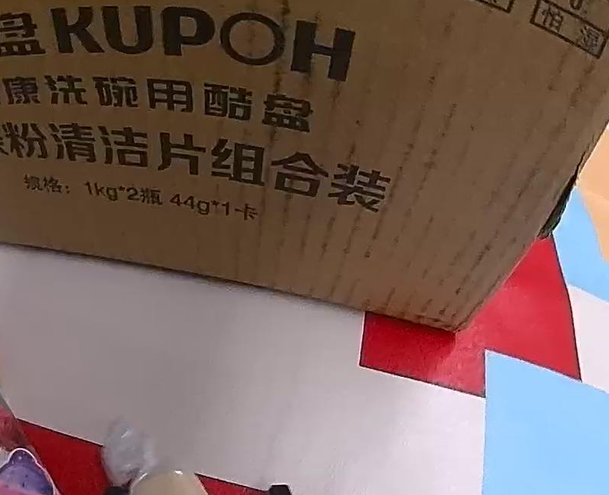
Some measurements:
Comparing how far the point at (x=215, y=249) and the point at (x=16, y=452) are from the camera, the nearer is the point at (x=16, y=452).
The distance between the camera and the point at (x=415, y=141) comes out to 106 mm.
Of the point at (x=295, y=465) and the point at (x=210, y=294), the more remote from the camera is the point at (x=210, y=294).
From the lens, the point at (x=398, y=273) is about 141 mm away.
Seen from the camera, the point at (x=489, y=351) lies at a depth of 164 mm.
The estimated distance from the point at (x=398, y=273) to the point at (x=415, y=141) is 47 mm.
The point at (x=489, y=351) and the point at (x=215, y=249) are 104 mm apart.
